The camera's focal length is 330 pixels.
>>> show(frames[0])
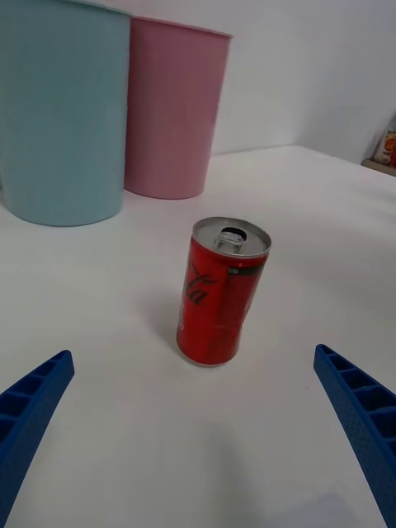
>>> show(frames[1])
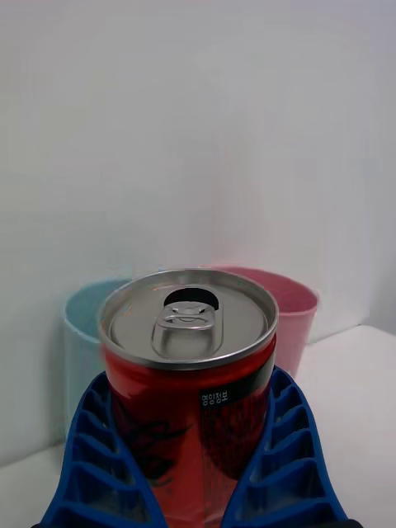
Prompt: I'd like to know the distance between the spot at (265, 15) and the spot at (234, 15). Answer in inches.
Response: 2.0

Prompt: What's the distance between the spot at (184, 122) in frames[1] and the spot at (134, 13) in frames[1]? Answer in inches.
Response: 4.5

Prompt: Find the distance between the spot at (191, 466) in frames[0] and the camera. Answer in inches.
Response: 7.2

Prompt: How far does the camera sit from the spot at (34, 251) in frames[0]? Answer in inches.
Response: 13.6

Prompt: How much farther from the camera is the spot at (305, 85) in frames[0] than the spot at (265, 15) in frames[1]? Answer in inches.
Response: 16.8

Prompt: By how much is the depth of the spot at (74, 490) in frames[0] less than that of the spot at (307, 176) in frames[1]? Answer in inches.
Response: 15.0

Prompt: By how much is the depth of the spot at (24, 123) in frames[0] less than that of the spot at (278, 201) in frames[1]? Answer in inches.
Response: 8.0

